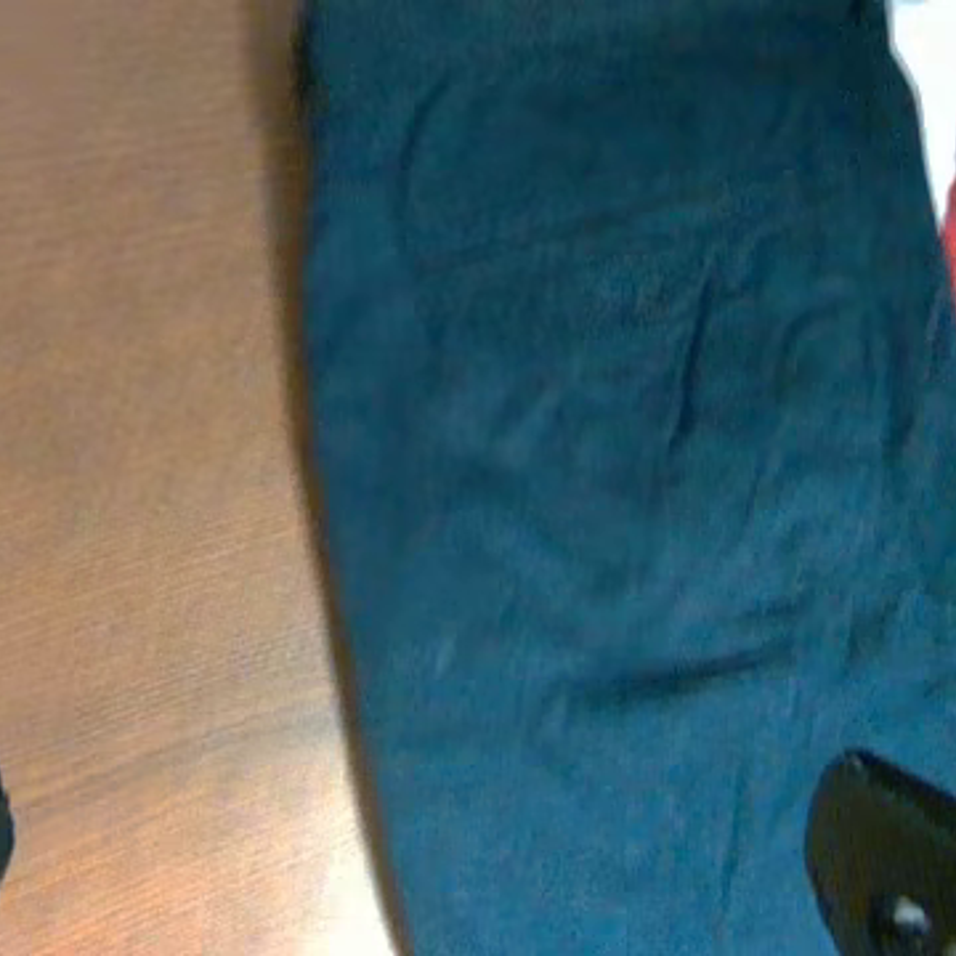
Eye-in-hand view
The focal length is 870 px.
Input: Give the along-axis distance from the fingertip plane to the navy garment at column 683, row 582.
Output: About 8.1in
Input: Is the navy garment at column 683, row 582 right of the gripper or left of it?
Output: Right
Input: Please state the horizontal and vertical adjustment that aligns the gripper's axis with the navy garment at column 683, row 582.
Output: Right 4.0in, then down 3.9in
